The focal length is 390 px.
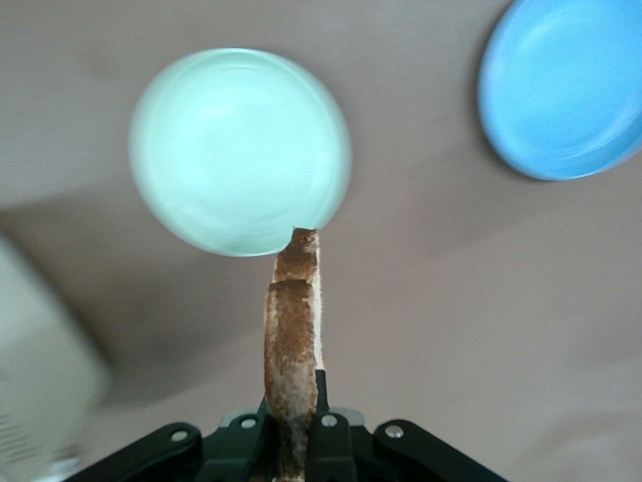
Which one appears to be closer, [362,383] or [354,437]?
[354,437]

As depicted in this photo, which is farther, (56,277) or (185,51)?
(56,277)

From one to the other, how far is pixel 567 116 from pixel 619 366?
1.174ft

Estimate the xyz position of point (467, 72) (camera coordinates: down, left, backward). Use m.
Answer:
(-0.172, -0.144, -0.386)

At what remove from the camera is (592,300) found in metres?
0.488

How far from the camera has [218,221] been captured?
0.411 meters

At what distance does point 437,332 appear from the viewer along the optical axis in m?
0.489

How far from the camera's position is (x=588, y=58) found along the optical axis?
1.245ft

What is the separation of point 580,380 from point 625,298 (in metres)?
0.128

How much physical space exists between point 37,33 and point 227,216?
0.233 metres

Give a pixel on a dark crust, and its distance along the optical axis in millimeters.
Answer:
(292, 341), 126 millimeters

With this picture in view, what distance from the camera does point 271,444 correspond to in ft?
0.406

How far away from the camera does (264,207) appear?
0.412 m

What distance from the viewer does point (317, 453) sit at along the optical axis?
9.6 cm

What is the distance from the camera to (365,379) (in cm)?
50.6

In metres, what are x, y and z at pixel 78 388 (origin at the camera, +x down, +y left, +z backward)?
(0.150, 0.258, -0.406)

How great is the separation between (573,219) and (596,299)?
12.0 cm

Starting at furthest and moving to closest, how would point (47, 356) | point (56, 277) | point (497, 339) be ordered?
1. point (497, 339)
2. point (56, 277)
3. point (47, 356)
